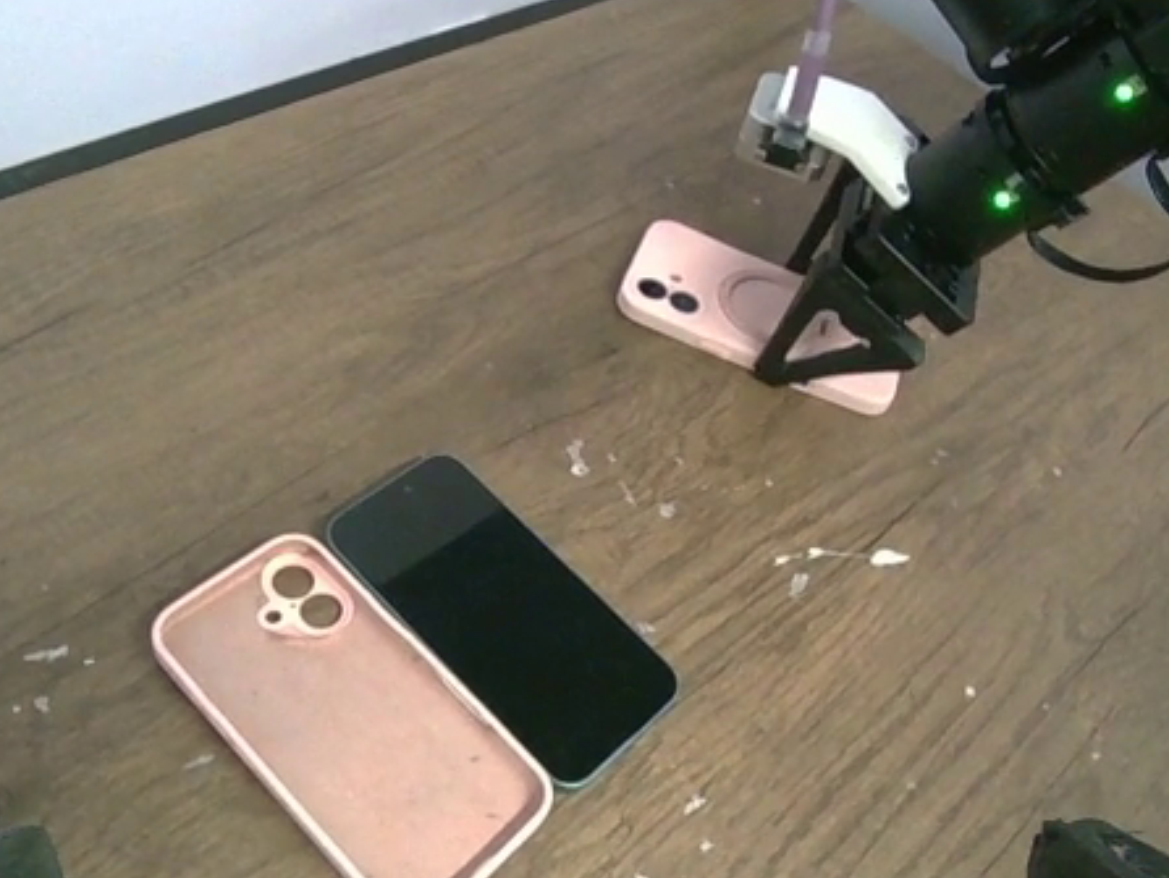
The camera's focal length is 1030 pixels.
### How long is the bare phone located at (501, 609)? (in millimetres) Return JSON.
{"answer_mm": 148}

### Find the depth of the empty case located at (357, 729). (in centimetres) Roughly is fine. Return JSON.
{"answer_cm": 38}

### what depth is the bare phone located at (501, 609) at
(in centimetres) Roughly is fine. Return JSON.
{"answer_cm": 41}

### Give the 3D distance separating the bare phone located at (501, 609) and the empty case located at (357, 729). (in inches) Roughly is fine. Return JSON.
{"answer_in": 3}

